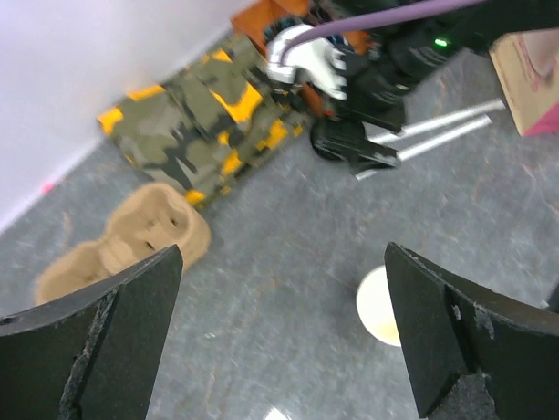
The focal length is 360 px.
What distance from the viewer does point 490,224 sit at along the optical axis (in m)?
0.512

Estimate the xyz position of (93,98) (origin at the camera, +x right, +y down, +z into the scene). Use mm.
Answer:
(-312, -188, 601)

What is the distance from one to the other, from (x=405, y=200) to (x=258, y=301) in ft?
0.872

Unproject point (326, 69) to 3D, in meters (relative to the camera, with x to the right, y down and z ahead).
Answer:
(0.046, -0.135, 0.343)

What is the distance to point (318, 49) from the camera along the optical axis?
342mm

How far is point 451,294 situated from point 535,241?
0.515m

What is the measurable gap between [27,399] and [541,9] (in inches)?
12.10

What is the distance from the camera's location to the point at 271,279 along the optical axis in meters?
0.518

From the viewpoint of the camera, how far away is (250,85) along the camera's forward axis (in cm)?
59.4

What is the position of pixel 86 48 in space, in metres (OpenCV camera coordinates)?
(-0.295, -0.245, 0.544)

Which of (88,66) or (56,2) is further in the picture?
(88,66)

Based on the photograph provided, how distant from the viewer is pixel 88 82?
22.80 inches

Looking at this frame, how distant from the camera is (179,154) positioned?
0.565 metres

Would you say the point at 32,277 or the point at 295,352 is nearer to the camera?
the point at 295,352

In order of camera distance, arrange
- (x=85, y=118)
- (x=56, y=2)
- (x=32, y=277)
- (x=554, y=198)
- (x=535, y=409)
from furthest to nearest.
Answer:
(x=85, y=118), (x=32, y=277), (x=554, y=198), (x=56, y=2), (x=535, y=409)

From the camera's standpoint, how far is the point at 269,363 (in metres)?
0.477

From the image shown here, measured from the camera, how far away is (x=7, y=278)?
565 millimetres

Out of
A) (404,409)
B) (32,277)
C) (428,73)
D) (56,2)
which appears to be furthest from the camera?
(32,277)

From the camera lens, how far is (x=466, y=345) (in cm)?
8.3

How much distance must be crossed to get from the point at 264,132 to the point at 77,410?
1.716 ft

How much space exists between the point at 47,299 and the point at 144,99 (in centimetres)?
35.5

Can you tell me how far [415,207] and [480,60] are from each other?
1.028 feet

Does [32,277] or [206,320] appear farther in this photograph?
[32,277]
